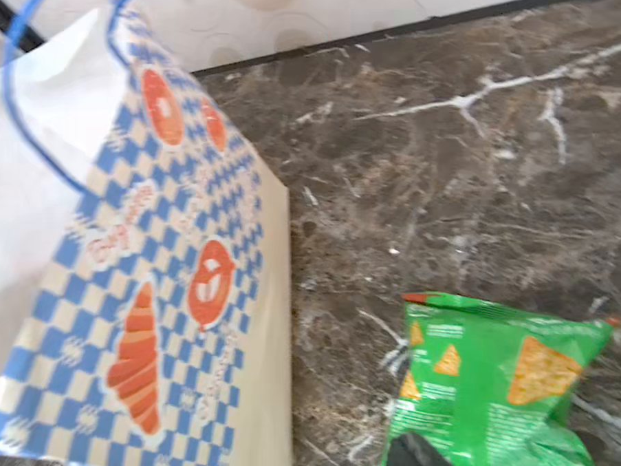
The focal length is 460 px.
I need the depth offset of the spot at pixel (531, 275) relative to the spot at pixel (180, 429), please. Answer in a sentence.
Taking the spot at pixel (180, 429) as the reference, the spot at pixel (531, 275) is farther away by 12.4 centimetres.
Find the distance between the spot at pixel (30, 188) and the camera. Answer in a sentence.
Seen from the camera, the spot at pixel (30, 188) lies at a depth of 37.8 centimetres.
How far from the camera would you say the spot at pixel (34, 58) is? Answer in a sentence.
From where the picture was taken, the spot at pixel (34, 58) is about 31.4 centimetres away.
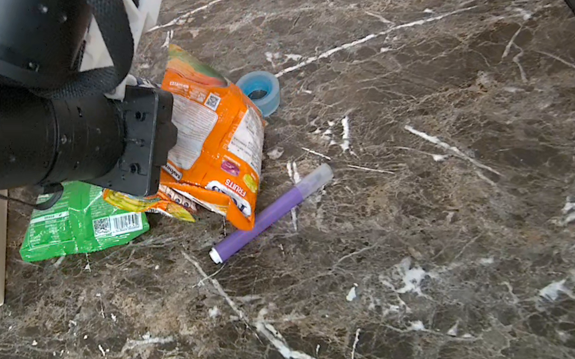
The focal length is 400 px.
I need the depth offset of the spot at pixel (157, 273) relative to the spot at pixel (149, 139), please. Answer in a sentence.
Taking the spot at pixel (149, 139) as the reference, the spot at pixel (157, 273) is farther away by 11.0 centimetres.
Find the distance between the spot at pixel (96, 115) and the camera. Answer in a sentence.
Seen from the camera, the spot at pixel (96, 115) lies at a depth of 21.4 centimetres.
How far from the camera would you say the spot at pixel (333, 124) is? Answer in a sentence.
From where the picture was taken, the spot at pixel (333, 124) is about 42.3 centimetres away.
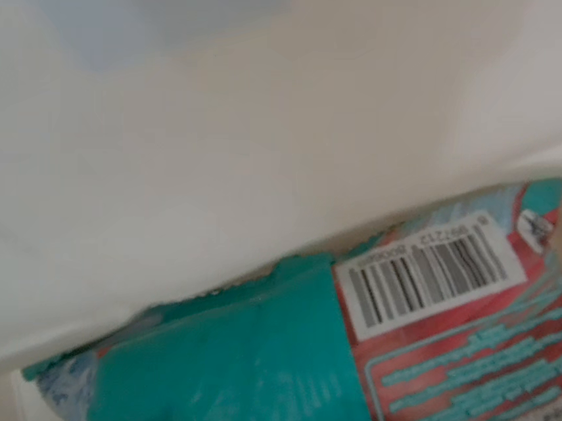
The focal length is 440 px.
I need the depth offset of the spot at pixel (64, 360) relative to the spot at pixel (186, 381), please. Answer in a sentence.
Taking the spot at pixel (186, 381) as the reference, the spot at pixel (64, 360) is farther away by 2.3 centimetres.
Find the distance between the spot at pixel (538, 251) and the camera. Answer in a sentence.
Seen from the camera, the spot at pixel (538, 251) lies at a depth of 8.7 centimetres.
How far from the camera would you say the spot at pixel (541, 383) is? Answer in a sentence.
From where the picture was taken, the spot at pixel (541, 383) is about 8.0 centimetres away.
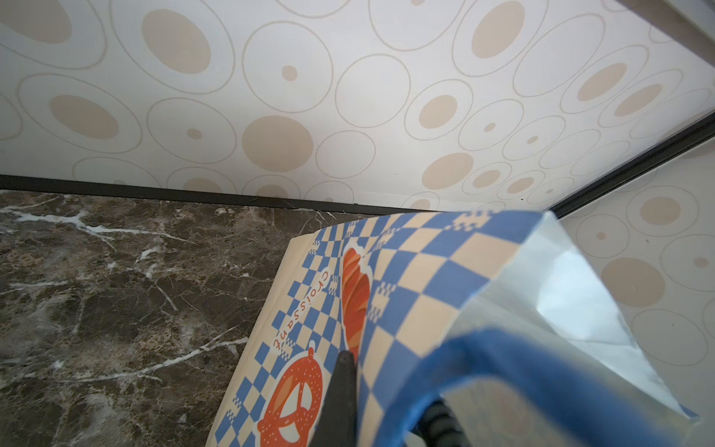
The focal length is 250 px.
I need the depth offset of the spot at pixel (473, 149) relative to the spot at pixel (409, 29), please. Answer in a sentence.
Taking the spot at pixel (409, 29) as the reference, the spot at pixel (473, 149) is farther away by 18.9 centimetres.
Find the distance between the spot at pixel (555, 28) and the camera. Answer in a sentence.
Seen from the camera, the spot at pixel (555, 28) lies at a depth of 29.8 centimetres.
How far from the camera would you say the spot at pixel (304, 203) is? Answer in a sentence.
From where the picture was taken, the spot at pixel (304, 203) is about 47.5 centimetres away.
